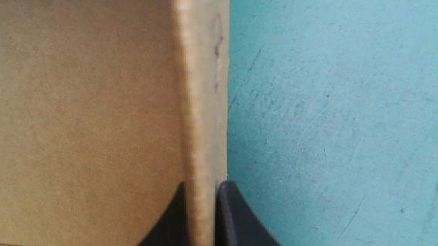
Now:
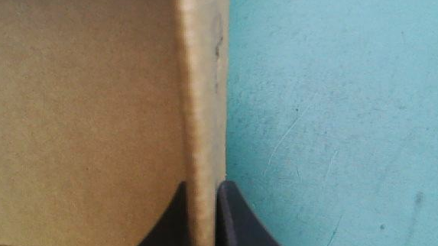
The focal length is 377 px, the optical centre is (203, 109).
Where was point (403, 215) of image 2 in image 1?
[423, 201]
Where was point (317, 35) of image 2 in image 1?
[352, 26]
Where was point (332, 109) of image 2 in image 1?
[362, 97]
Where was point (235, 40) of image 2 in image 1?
[272, 27]
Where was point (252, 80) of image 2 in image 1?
[286, 65]
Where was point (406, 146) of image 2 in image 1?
[431, 136]
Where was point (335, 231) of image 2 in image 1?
[356, 211]
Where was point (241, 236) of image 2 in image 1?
on the gripper
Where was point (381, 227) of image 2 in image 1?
[401, 210]
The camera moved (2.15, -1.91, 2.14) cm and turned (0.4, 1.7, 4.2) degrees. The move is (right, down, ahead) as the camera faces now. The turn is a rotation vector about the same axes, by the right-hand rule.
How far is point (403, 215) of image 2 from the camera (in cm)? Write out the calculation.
In image 1: (423, 201)
Lens distortion: small
Without the rotation = (423, 201) rotated by (-0.4, -1.7, -4.2) degrees = (415, 186)
Shift in y = 186 - 215 = -29 px
Pixels from centre = 186 - 109 = 77 px
Depth = (focal length × move down - pixels from centre × move ahead) / shift = (377 × (-1.91) - 77 × 2.14) / (-29) = (-720.07 - 164.78) / (-29) = -884.85 / (-29) = 30.5 cm
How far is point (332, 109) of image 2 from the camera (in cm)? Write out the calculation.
In image 1: (362, 97)
Lens distortion: small
Without the rotation = (362, 97) rotated by (-0.4, -1.7, -4.2) degrees = (348, 89)
Shift in y = 89 - 109 = -20 px
Pixels from centre = 89 - 109 = -20 px
Depth = (focal length × move down - pixels from centre × move ahead) / shift = (377 × (-1.91) - (-20) × 2.14) / (-20) = (-720.07 - (-42.8)) / (-20) = -677.27 / (-20) = 33.9 cm
